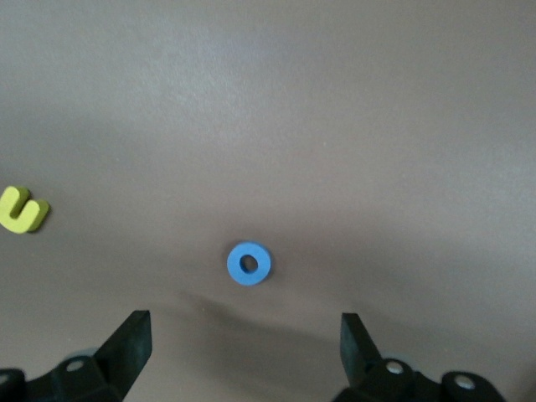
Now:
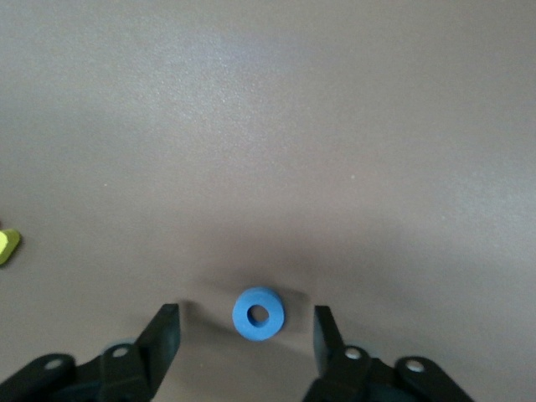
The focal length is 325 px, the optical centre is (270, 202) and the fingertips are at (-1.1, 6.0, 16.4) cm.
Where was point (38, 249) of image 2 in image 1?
[63, 217]
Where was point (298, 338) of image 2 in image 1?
[283, 284]
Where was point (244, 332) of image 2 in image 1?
[236, 278]
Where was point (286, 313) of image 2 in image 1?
[272, 262]
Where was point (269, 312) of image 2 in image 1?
[258, 261]
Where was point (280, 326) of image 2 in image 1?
[267, 272]
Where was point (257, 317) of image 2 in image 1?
[248, 265]
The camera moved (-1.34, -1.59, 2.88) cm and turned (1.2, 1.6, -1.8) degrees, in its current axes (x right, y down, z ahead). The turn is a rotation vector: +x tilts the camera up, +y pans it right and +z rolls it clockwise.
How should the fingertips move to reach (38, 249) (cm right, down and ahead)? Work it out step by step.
Match in image 1: (63, 217)
Lens distortion: small
With the camera's turn undone = (63, 217) rotated by (-1.2, -1.6, 1.8) degrees = (49, 217)
Shift in y = 217 - 249 = -32 px
Pixels from centre = 217 - 202 = 15 px
Depth = (focal length * move down - pixels from centre * move ahead) / shift = (325 * (-1.59) - 15 * 2.88) / (-32) = (-516.75 - 43.2) / (-32) = -559.95 / (-32) = 17.5 cm
Right of the camera = (x - centre x) * depth / focal length = (38 - 270) * 17.5 / 325 = -12.5 cm
Down from the camera = (y - centre y) * depth / focal length = (249 - 202) * 17.5 / 325 = 2.5 cm
Offset = (right, down, depth) - fingertips = (-12.5, 2.5, 17.5) - (-1.1, 6.0, 16.4) = (-11.4, -3.5, 1.1) cm
Between the fingers? no
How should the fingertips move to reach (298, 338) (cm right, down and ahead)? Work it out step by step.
Match in image 1: (283, 284)
Lens distortion: small
With the camera's turn undone = (283, 284) rotated by (-1.2, -1.6, 1.8) degrees = (271, 291)
Shift in y = 291 - 338 = -47 px
Pixels from centre = 291 - 202 = 89 px
Depth = (focal length * move down - pixels from centre * move ahead) / shift = (325 * (-1.59) - 89 * 2.88) / (-47) = (-516.75 - 256.32) / (-47) = -773.07 / (-47) = 16.4 cm
Right of the camera = (x - centre x) * depth / focal length = (298 - 270) * 16.4 / 325 = 1.4 cm
Down from the camera = (y - centre y) * depth / focal length = (338 - 202) * 16.4 / 325 = 6.9 cm
Offset = (right, down, depth) - fingertips = (1.4, 6.9, 16.4) - (-1.1, 6.0, 16.4) = (2.5, 0.9, 0.0) cm
Between the fingers? maybe
